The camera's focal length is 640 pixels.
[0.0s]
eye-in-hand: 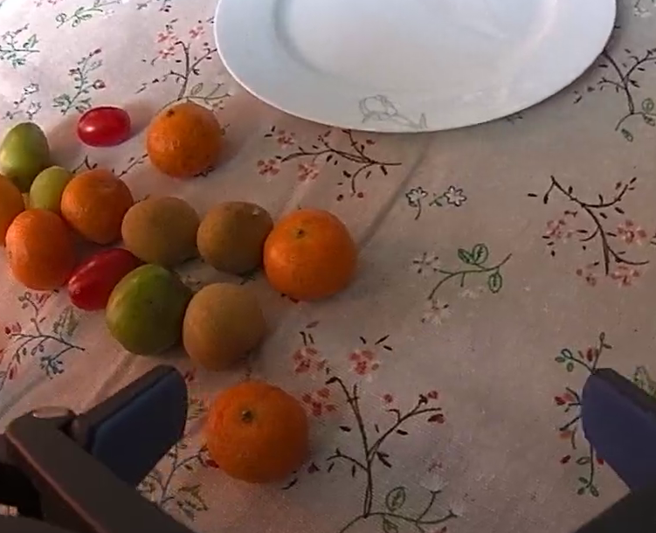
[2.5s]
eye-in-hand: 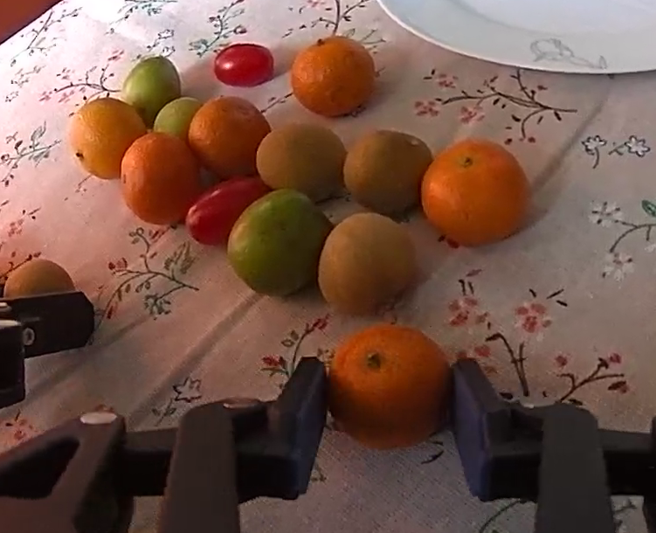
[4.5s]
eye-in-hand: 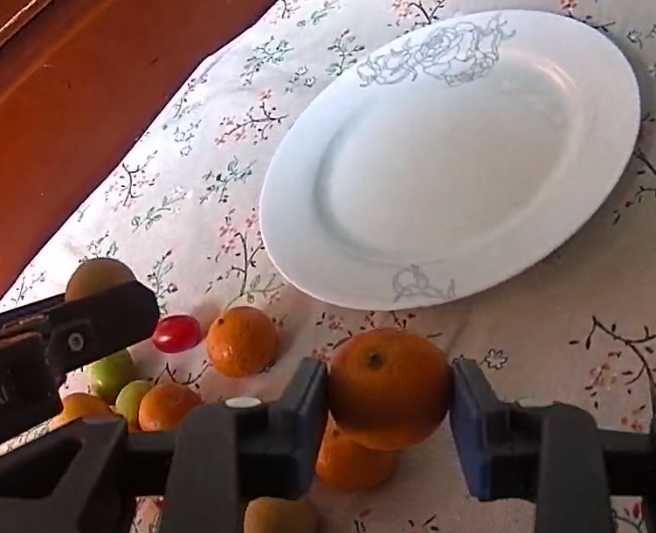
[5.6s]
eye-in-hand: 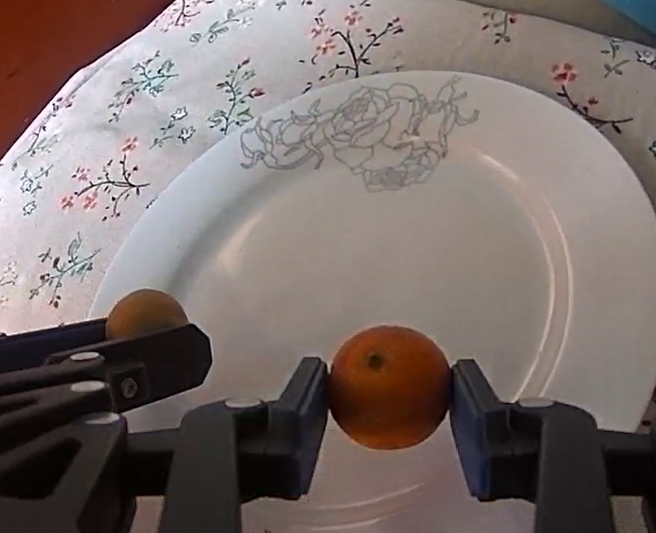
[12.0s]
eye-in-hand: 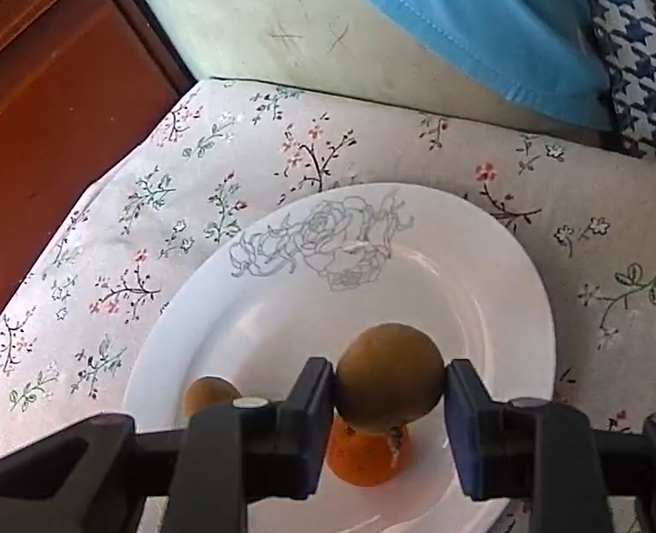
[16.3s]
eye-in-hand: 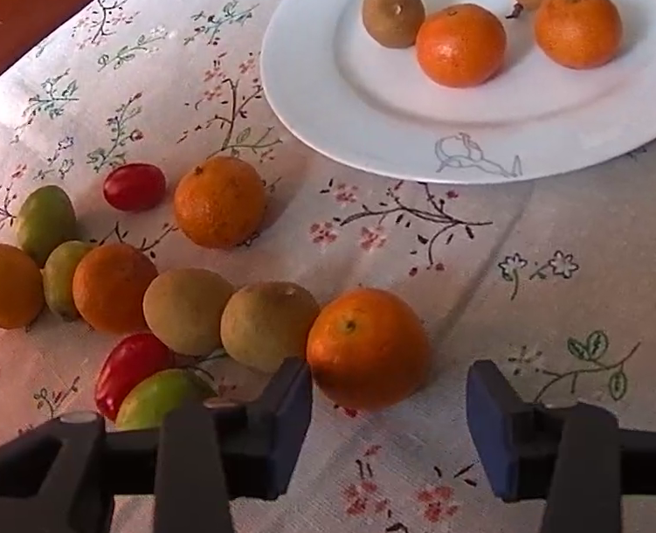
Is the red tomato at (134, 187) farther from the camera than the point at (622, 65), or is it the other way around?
the red tomato at (134, 187)
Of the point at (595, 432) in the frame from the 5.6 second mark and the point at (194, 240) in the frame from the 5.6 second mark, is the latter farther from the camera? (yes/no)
yes
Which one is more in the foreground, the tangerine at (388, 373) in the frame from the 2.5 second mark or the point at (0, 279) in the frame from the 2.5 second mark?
the tangerine at (388, 373) in the frame from the 2.5 second mark
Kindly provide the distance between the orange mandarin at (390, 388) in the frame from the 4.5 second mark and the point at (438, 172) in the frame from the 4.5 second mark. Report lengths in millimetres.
around 204 millimetres
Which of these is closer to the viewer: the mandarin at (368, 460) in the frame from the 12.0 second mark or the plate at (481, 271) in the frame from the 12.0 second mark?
the mandarin
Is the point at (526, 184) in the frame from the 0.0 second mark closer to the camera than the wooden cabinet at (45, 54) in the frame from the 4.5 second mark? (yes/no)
yes
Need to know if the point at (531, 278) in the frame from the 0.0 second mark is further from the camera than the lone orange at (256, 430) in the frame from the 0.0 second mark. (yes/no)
yes
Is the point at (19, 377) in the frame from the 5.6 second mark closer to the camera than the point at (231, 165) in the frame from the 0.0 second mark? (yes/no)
yes
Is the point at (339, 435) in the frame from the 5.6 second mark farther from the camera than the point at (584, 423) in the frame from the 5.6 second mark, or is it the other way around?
the point at (339, 435) in the frame from the 5.6 second mark
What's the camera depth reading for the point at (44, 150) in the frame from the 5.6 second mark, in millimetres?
around 359 millimetres
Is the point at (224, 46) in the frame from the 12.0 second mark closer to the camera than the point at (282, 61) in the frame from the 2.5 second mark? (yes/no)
no
